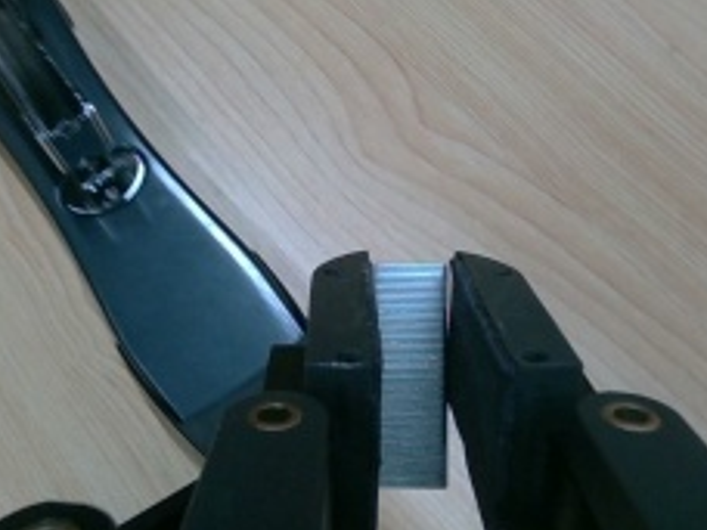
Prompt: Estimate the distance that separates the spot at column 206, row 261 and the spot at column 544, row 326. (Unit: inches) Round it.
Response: 6

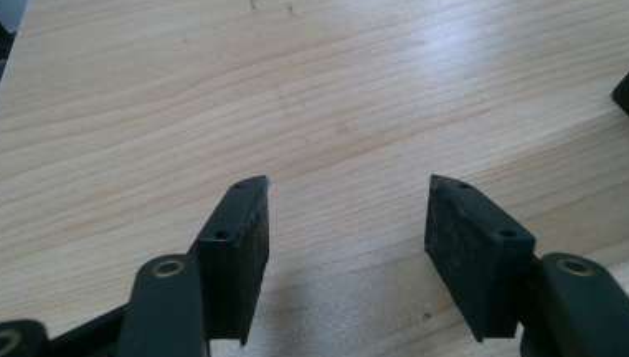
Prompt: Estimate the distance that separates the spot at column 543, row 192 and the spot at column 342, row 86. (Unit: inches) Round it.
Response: 4

